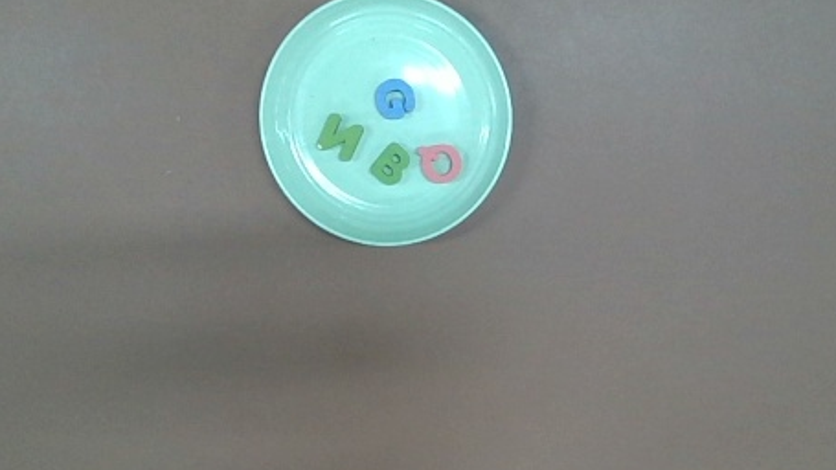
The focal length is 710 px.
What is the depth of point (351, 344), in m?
0.618
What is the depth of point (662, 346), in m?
0.612
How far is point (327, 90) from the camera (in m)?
0.574
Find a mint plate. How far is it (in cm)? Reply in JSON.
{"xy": [300, 44], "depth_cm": 55.4}
